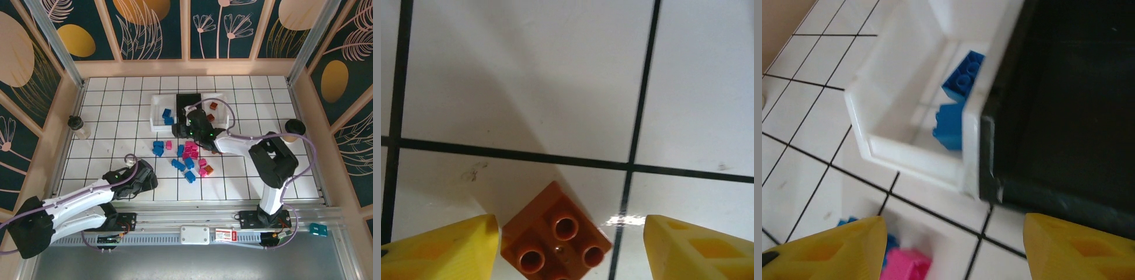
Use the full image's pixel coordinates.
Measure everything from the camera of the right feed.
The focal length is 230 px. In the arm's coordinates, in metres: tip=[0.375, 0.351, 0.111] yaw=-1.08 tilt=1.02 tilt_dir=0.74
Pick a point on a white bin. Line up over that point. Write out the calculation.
White bin: at (908, 153)
Spot straight below the gripper: (1000, 246)
Gap right in the picture ≈ -0.056 m
Gap up in the picture ≈ 0.066 m
Picture right, in the arm's axes = (cos(yaw), sin(yaw)) = (cos(-1.08), sin(-1.08)) = (0.471, -0.882)
Picture up, in the arm's axes = (-sin(yaw), cos(yaw)) = (0.882, 0.471)
Move = gap right × picture right + gap up × picture up = -0.056 × (0.471, -0.882) + 0.066 × (0.882, 0.471) = (0.032, 0.080) m
Target = tip + move = (0.375, 0.351) + (0.032, 0.080) = (0.407, 0.431) m
Length of the move = √(0.032² + 0.080²) = 0.086 m
Lined up already (within 0.02 m)? 0.086 ≥ 0.02, so no
